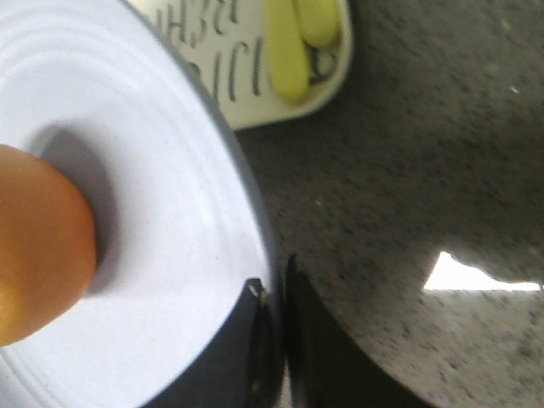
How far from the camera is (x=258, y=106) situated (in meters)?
0.23

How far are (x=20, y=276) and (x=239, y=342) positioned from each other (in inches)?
3.44

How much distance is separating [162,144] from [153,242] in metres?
0.04

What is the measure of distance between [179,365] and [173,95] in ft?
0.32

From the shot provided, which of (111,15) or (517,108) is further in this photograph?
(517,108)

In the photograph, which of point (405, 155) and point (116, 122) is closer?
point (116, 122)

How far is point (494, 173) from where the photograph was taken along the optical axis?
176 mm

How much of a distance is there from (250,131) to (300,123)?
3.3 centimetres

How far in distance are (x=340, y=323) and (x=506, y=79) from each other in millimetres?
137

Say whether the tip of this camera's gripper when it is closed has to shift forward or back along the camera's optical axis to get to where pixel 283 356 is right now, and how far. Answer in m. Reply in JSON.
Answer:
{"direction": "back", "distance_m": 0.017}

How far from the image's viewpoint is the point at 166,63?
0.422 ft

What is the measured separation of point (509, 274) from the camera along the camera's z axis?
175 mm

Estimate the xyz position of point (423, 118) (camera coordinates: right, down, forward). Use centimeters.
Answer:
(6.9, -3.4, 18.8)

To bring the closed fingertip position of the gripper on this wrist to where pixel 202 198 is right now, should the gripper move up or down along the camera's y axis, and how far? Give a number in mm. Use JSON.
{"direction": "up", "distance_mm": 30}

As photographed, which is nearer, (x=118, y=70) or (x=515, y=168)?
(x=118, y=70)

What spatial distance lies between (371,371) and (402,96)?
0.15m

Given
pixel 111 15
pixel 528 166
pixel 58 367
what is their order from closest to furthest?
pixel 111 15
pixel 528 166
pixel 58 367

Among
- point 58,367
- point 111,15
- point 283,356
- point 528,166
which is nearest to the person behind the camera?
point 283,356

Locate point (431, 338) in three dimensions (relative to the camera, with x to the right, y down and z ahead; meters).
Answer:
(0.075, 0.067, 0.194)

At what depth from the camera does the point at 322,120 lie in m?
0.21

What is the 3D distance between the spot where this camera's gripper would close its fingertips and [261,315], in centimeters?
2.7

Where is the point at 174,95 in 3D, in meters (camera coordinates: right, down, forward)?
(-0.030, -0.031, 0.131)

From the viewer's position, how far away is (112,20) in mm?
132

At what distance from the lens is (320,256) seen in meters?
0.22

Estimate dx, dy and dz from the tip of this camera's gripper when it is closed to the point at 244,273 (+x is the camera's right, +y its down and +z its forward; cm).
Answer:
(-1.1, -0.7, 1.8)

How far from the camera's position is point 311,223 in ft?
0.73

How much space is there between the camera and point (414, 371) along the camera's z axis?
20.0cm
